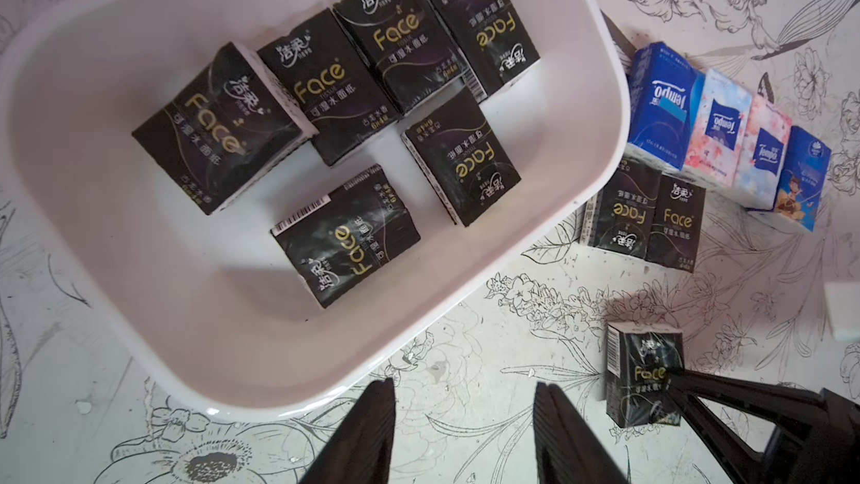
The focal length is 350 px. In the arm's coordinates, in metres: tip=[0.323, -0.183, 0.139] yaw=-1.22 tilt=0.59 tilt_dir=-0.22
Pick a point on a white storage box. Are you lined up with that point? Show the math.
White storage box: pixel (191, 280)
Spot straight below the gripper: (419, 330)
Error right in the image ≈ -0.099 m
Error up in the image ≈ 0.019 m
Image right, in the arm's axes = (cos(yaw), sin(yaw)) = (cos(-1.22), sin(-1.22)) = (0.344, -0.939)
Image up, in the arm's axes = (-sin(yaw), cos(yaw)) = (0.939, 0.344)
Move = error right × image right + error up × image up = -0.099 × (0.344, -0.939) + 0.019 × (0.939, 0.344) = (-0.016, 0.099) m
Goal = tip + move = (0.323, -0.183) + (-0.016, 0.099) = (0.307, -0.084) m
Distance to move = √((-0.016)² + 0.099²) = 0.100 m
Lined up (within 0.02 m)? 0.100 ≥ 0.02, so no
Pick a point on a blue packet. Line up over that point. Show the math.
Blue packet: pixel (664, 75)
Spot straight below the gripper: (419, 330)
Error right in the image ≈ 0.178 m
Error up in the image ≈ 0.136 m
Image right, in the arm's axes = (cos(yaw), sin(yaw)) = (cos(-1.22), sin(-1.22)) = (0.344, -0.939)
Image up, in the arm's axes = (-sin(yaw), cos(yaw)) = (0.939, 0.344)
Move = error right × image right + error up × image up = 0.178 × (0.344, -0.939) + 0.136 × (0.939, 0.344) = (0.189, -0.120) m
Goal = tip + move = (0.323, -0.183) + (0.189, -0.120) = (0.512, -0.303) m
Distance to move = √(0.189² + (-0.120)²) = 0.224 m
Lined up already (within 0.02 m)? 0.224 ≥ 0.02, so no
